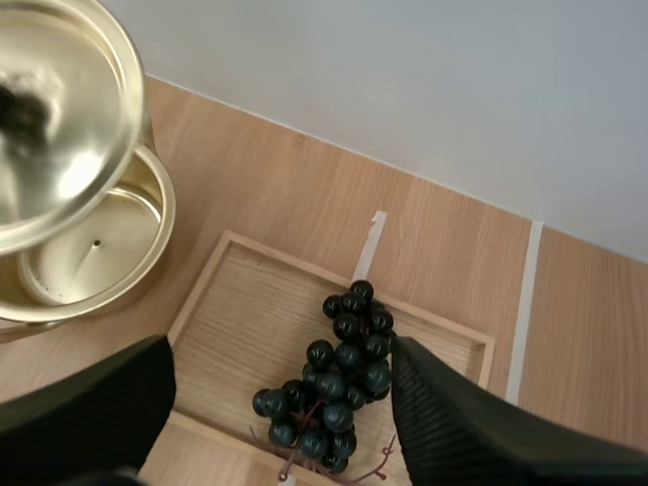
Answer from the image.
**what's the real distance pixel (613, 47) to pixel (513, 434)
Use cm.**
29.1 cm

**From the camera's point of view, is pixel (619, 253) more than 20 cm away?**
Yes

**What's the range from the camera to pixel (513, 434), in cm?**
6.1 cm

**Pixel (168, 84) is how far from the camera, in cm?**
44.3 cm

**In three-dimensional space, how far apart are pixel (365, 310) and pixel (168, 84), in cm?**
34.1 cm

